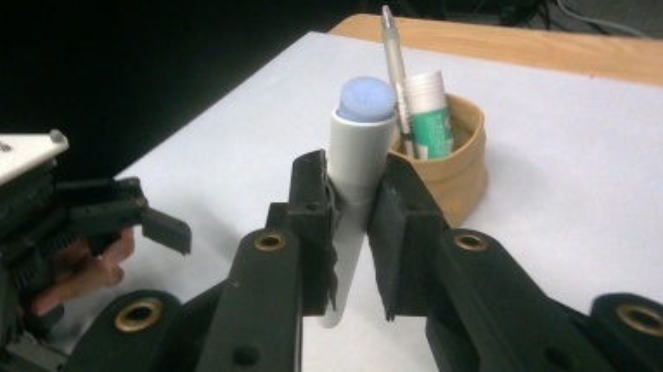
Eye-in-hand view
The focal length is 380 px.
distance from the tan fabric pen holder @ (452, 175) to the pale blue cap @ (369, 97) is roughly seven inches
In this image, the depth of the pale blue cap is roughly three inches.
